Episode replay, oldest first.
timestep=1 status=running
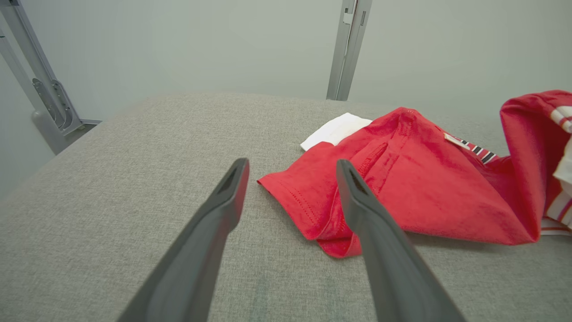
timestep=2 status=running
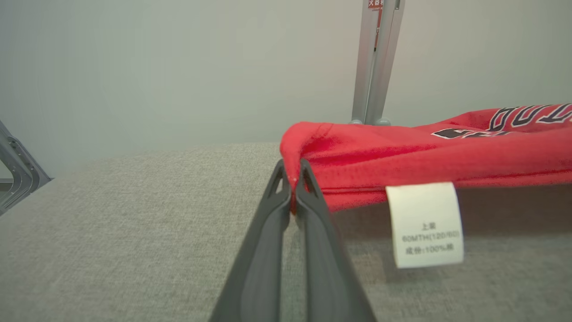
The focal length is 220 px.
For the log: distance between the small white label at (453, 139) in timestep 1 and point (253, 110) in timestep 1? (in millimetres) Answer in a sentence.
distance from the small white label at (453, 139) in timestep 1 to point (253, 110) in timestep 1 is roughly 275 mm
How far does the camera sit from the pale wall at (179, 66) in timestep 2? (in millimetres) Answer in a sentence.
The estimated depth of the pale wall at (179, 66) in timestep 2 from the camera is 474 mm.
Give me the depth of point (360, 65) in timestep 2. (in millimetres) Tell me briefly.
The depth of point (360, 65) in timestep 2 is 458 mm.
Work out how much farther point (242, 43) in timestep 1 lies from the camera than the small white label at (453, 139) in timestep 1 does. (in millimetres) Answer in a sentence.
Measured from the camera, point (242, 43) in timestep 1 sits behind the small white label at (453, 139) in timestep 1 by 405 mm.
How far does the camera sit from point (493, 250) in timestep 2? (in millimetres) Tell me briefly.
The depth of point (493, 250) in timestep 2 is 117 mm.
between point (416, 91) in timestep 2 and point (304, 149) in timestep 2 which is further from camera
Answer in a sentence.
Comparing how far point (416, 91) in timestep 2 and point (304, 149) in timestep 2 are from the camera, the farther is point (416, 91) in timestep 2.
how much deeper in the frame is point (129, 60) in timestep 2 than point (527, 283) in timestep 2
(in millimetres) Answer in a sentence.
Taking point (527, 283) in timestep 2 as the reference, point (129, 60) in timestep 2 is farther away by 369 mm.
